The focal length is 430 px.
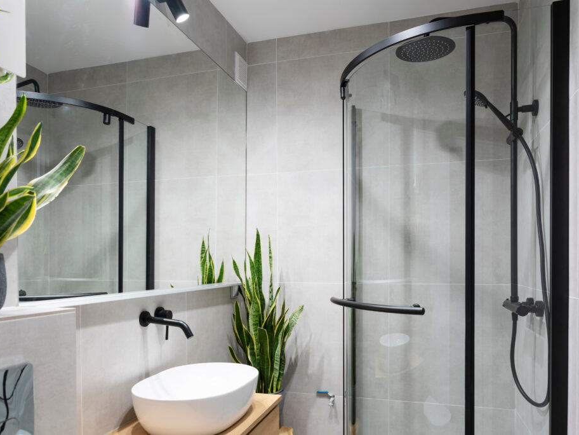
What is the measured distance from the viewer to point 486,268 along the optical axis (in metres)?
1.36

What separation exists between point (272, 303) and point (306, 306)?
0.66ft

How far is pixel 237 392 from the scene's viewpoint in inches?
56.5

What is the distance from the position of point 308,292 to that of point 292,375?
48 cm

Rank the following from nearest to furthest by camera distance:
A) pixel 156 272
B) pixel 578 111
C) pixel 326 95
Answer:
1. pixel 578 111
2. pixel 156 272
3. pixel 326 95

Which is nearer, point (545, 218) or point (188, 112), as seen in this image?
point (545, 218)

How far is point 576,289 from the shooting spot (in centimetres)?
125

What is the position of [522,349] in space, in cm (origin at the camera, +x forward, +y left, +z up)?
(135, -73, -41)

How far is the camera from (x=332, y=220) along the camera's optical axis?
2.44 meters

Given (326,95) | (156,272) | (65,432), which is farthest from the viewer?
(326,95)

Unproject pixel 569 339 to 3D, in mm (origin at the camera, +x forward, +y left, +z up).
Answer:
(1308, -854, -370)

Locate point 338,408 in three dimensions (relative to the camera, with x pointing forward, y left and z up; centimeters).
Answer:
(240, -27, -105)

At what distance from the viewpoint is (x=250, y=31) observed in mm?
2567

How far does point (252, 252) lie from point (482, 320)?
5.01ft

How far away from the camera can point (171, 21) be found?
6.37ft

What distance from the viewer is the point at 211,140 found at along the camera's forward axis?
2233 mm

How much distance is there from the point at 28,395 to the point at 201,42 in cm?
184

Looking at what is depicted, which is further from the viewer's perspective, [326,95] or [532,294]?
[326,95]

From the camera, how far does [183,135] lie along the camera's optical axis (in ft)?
6.47

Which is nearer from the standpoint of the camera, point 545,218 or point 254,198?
point 545,218

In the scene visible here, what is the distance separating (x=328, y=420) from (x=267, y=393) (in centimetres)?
42

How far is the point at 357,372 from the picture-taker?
5.67 feet

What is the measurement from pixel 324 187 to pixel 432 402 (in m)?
1.33
